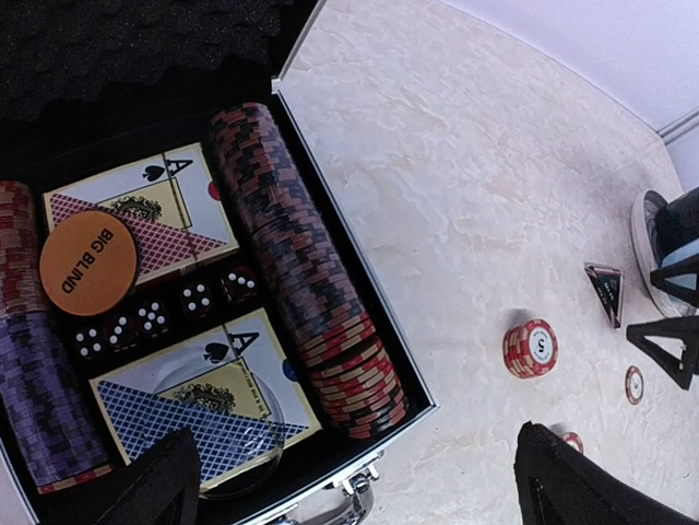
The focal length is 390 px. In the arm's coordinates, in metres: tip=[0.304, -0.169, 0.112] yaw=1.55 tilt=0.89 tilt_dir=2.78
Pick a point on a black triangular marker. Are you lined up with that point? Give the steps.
Black triangular marker: pixel (605, 278)
Going straight down, the gripper lands at: (288, 434)
Gap right in the picture ≈ 0.312 m
Gap up in the picture ≈ 0.113 m
Picture right, in the arm's axes = (cos(yaw), sin(yaw)) = (cos(1.55), sin(1.55)) = (0.021, 1.000)
Picture up, in the arm's axes = (-sin(yaw), cos(yaw)) = (-1.000, 0.021)
Move = gap right × picture right + gap up × picture up = 0.312 × (0.021, 1.000) + 0.113 × (-1.000, 0.021) = (-0.106, 0.314) m
New position = tip + move = (0.304, -0.169) + (-0.106, 0.314) = (0.198, 0.145) m
Length of the move = √((-0.106)² + 0.314²) = 0.331 m
Lined up (within 0.02 m)? 0.331 ≥ 0.02, so no
